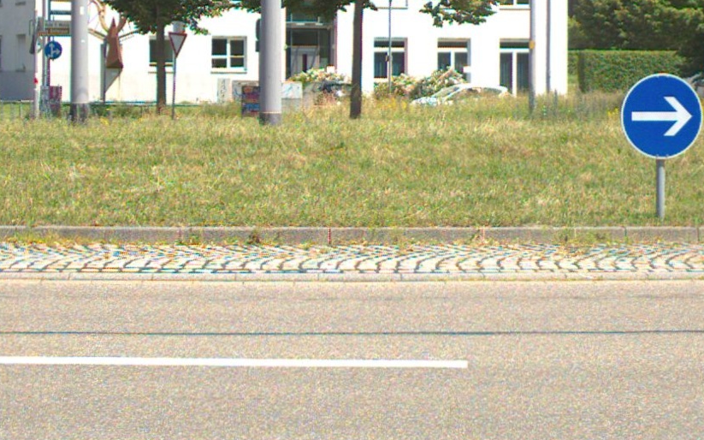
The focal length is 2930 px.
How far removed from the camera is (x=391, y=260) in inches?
722

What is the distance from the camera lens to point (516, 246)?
19259 millimetres

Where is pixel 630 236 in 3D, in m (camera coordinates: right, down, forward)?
(1.90, 0.12, 20.00)

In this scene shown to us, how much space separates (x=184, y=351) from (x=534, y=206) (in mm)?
7419

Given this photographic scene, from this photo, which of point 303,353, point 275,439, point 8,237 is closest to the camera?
point 275,439

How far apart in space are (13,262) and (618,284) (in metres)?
3.72

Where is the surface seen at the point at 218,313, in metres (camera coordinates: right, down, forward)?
(-0.71, 0.49, 15.63)

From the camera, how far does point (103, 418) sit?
11574 millimetres

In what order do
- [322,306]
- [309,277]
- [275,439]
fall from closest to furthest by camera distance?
[275,439] < [322,306] < [309,277]

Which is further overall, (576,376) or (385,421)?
(576,376)

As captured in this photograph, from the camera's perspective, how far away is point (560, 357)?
13793mm

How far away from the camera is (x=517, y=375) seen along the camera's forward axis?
512 inches

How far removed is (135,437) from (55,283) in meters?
6.29

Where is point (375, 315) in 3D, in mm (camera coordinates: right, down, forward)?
(123, 505, 15618)

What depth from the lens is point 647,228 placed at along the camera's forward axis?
1996 centimetres

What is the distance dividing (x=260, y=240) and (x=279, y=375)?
6749 mm

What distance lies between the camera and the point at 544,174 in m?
24.4

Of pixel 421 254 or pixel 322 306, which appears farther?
pixel 421 254

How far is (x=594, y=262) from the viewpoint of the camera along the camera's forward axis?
18211 millimetres

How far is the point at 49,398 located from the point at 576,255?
6.99 metres

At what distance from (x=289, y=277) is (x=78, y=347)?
4.00 m

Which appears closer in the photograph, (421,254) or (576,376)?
(576,376)

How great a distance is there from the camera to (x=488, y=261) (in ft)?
60.2
